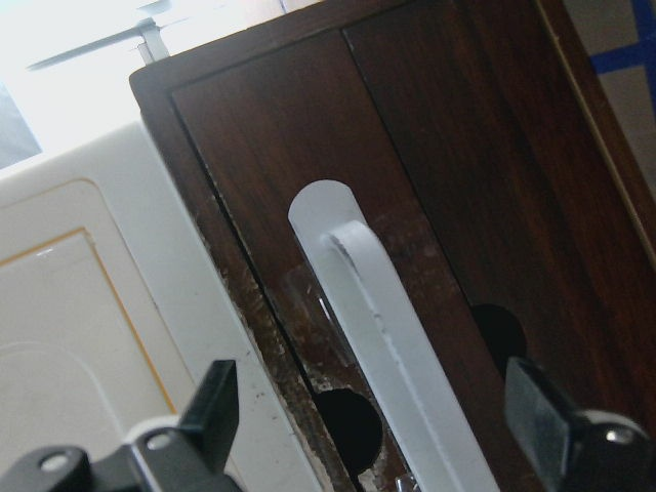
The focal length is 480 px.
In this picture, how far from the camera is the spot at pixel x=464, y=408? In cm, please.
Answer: 21.5 cm
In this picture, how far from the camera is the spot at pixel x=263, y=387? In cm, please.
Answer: 20.4 cm
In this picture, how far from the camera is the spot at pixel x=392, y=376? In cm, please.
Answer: 19.8 cm
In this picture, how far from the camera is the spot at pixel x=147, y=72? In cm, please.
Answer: 19.5 cm
